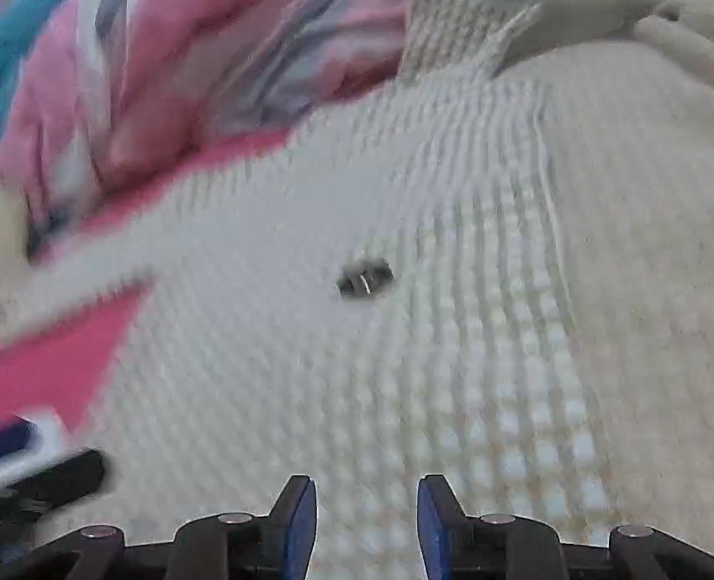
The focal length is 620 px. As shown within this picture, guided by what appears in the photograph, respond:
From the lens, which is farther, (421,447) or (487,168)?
(487,168)

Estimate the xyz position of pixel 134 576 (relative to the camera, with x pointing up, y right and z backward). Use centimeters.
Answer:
(-4.3, -3.4, -8.5)

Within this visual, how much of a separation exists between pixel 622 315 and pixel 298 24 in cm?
50.3

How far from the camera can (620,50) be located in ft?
1.457

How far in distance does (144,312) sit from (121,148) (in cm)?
33.4

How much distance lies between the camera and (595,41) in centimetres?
47.4

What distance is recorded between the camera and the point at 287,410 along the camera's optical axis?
262mm

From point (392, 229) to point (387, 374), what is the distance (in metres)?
0.120

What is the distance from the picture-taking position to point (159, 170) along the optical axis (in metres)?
0.705

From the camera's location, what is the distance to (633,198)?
0.919ft

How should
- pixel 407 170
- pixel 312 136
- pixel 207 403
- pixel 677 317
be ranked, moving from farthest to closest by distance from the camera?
pixel 312 136, pixel 407 170, pixel 207 403, pixel 677 317

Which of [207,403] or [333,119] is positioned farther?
[333,119]

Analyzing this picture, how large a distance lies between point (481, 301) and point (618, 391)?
79 mm

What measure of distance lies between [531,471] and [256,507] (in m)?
0.107

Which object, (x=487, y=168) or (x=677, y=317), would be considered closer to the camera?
(x=677, y=317)

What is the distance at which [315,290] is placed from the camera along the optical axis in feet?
1.073

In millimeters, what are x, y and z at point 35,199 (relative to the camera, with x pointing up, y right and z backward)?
(118, -397, -705)

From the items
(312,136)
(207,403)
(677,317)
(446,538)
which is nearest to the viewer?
(446,538)

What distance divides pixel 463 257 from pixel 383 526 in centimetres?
13.9

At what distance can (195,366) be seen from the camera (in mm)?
326

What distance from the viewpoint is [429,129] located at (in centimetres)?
44.9

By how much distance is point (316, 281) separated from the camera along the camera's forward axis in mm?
334

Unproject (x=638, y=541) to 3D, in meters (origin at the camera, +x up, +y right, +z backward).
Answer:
(-0.039, 0.044, -0.086)
